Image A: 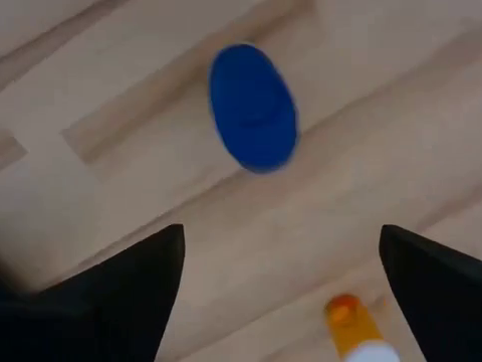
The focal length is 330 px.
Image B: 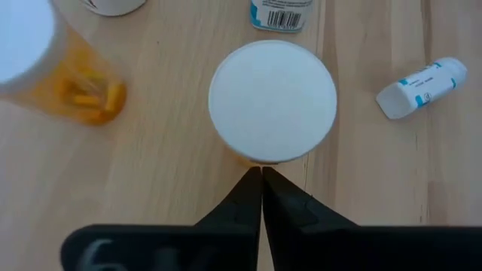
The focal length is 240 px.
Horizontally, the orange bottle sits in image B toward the left.
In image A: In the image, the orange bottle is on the right.
